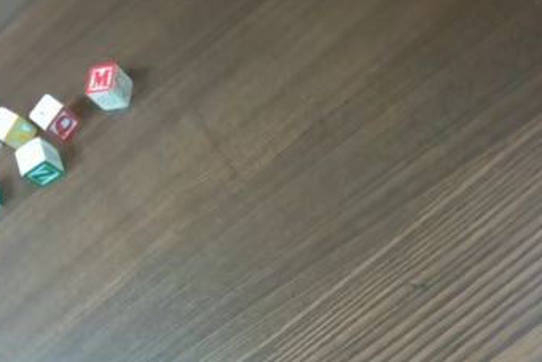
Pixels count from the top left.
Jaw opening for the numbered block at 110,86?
Approximately 4.1 cm.

